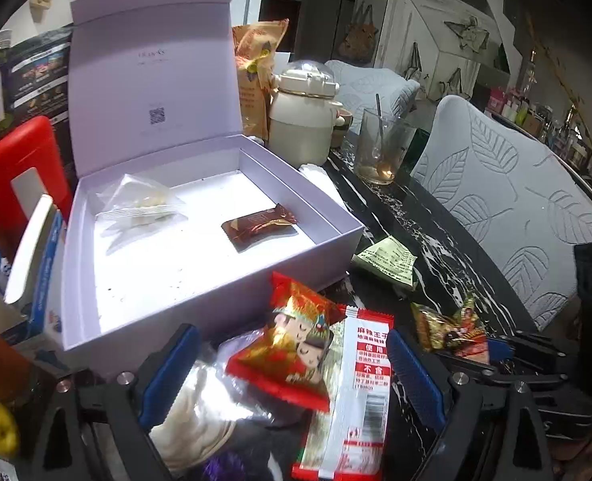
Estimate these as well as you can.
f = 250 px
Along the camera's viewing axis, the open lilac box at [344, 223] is 8 inches out.
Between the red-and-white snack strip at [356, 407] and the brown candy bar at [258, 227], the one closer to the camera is the red-and-white snack strip.
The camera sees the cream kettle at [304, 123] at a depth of 12 inches.
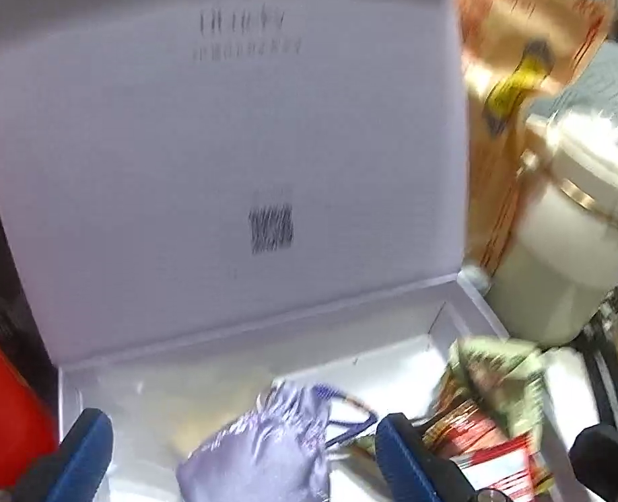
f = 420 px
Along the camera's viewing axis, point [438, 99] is 7 inches out.
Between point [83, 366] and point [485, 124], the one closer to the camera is point [83, 366].
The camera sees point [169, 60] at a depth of 5 inches.
